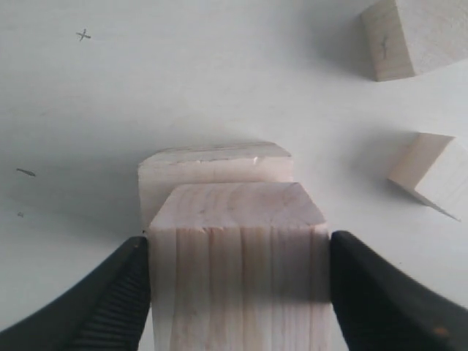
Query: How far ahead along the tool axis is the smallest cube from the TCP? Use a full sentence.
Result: Moving straight along its axis, the tool tip reaches the level of the smallest cube after 10.5cm.
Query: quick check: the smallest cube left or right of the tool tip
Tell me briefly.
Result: The smallest cube lies to the gripper's right.
